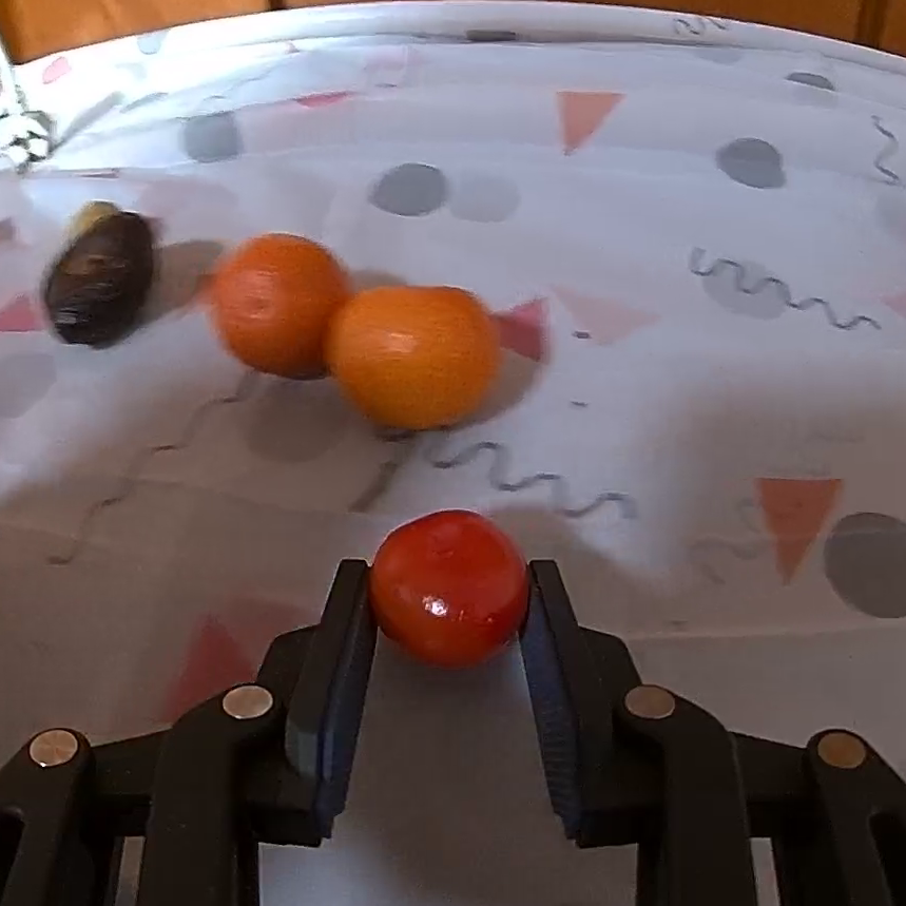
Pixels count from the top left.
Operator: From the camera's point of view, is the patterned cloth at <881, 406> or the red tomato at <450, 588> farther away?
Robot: The patterned cloth.
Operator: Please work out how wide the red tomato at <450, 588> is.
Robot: 3cm.
